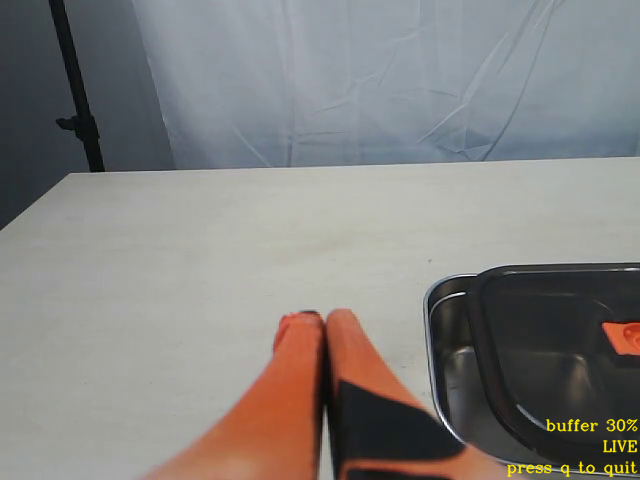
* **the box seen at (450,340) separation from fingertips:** 26.8 cm
